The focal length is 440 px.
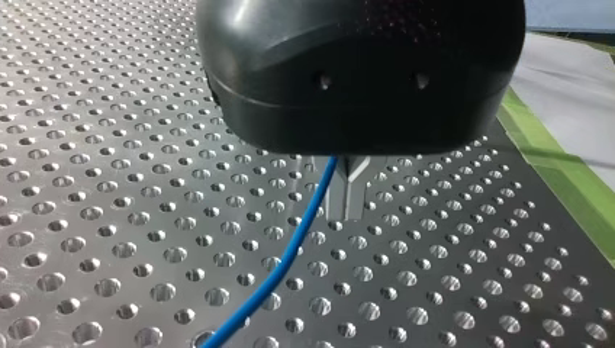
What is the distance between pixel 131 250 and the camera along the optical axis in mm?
183

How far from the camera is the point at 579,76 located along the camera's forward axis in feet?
1.86

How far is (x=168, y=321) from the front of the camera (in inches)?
6.16

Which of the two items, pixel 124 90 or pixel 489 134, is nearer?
pixel 124 90

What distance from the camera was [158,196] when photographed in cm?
21.1

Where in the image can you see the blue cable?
(286, 257)

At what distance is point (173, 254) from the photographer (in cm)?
18.4

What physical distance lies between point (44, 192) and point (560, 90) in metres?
0.50

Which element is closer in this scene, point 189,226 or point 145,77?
point 189,226

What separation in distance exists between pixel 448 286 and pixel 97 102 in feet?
0.75

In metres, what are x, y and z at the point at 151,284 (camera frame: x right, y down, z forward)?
(-0.061, 0.037, 0.168)

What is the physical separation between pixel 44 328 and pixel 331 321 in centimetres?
9.9

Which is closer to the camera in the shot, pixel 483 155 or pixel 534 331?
pixel 534 331

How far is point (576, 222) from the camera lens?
25.5cm

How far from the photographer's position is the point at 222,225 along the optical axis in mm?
203

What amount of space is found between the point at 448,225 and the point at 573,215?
0.09 m

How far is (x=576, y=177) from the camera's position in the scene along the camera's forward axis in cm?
30.2

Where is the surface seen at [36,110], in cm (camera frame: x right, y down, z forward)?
(-15.9, -4.4, 25.5)
